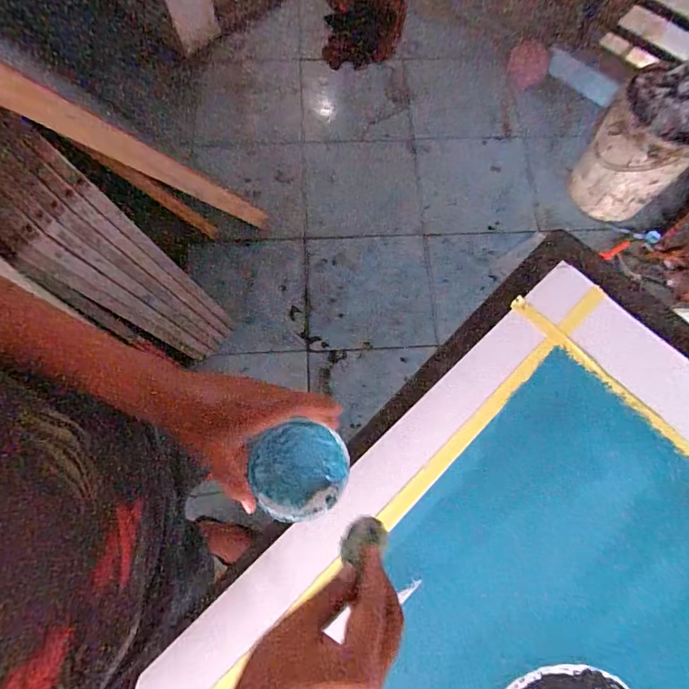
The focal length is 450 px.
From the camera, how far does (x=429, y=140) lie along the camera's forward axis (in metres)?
1.62

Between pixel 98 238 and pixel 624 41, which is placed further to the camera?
pixel 624 41

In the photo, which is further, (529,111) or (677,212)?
(529,111)

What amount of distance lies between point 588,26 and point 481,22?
1.341ft

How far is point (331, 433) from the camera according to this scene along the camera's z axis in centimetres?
41.5

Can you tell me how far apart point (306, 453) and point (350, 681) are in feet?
0.61

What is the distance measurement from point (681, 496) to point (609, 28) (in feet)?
5.84

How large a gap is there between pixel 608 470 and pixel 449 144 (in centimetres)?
136.5

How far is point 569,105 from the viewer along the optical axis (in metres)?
1.55

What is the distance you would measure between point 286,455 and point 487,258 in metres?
1.25

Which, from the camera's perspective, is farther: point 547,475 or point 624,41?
point 624,41

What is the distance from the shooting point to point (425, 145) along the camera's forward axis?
1.62 metres

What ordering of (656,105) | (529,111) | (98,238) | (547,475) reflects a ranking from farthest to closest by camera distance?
(529,111)
(656,105)
(98,238)
(547,475)

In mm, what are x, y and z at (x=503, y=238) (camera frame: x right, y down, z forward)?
(529, -352, 1484)

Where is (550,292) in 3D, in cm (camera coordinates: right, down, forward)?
(29.3, -7.4, 63.1)

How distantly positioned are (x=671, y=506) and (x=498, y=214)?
1181 millimetres

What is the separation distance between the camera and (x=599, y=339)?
614 mm

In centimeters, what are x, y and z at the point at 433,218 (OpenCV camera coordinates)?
(30.4, -42.9, 153.5)

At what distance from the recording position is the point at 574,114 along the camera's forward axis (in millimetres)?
1539

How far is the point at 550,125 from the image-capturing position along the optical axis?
61.45 inches

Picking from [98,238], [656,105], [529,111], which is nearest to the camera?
[98,238]

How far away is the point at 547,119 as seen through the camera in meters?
1.57

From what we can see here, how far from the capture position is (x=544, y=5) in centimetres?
167.2
